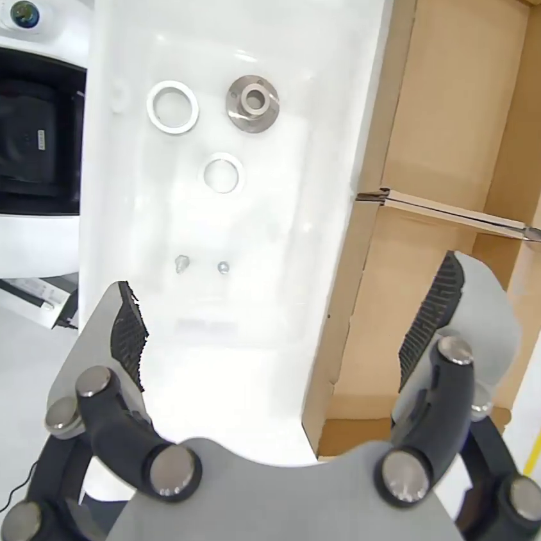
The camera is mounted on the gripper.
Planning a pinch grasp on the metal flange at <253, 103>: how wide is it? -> I'd put it at 0.056 meters.
